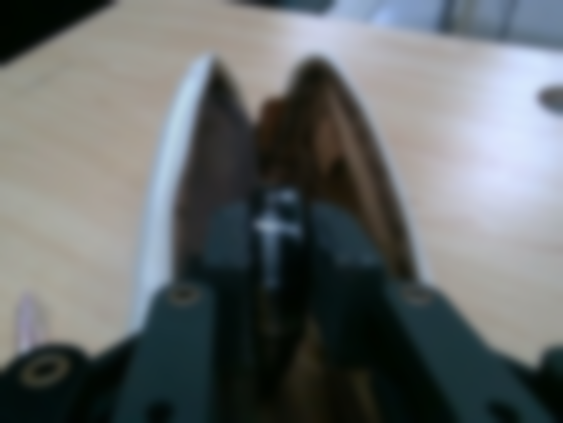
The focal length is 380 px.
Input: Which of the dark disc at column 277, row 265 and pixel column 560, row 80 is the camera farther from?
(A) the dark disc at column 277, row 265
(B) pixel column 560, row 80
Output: B
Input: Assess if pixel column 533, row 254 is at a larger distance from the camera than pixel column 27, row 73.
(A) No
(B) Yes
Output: A
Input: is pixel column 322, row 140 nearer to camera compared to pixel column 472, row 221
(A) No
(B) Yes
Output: B
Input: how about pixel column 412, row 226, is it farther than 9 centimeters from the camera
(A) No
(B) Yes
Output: B
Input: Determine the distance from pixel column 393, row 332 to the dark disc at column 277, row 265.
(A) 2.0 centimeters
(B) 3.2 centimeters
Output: B
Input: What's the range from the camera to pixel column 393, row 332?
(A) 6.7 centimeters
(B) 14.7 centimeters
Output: A
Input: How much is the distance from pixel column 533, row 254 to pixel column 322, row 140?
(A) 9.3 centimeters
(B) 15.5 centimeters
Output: B
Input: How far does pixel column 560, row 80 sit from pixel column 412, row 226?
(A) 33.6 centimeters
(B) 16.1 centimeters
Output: A
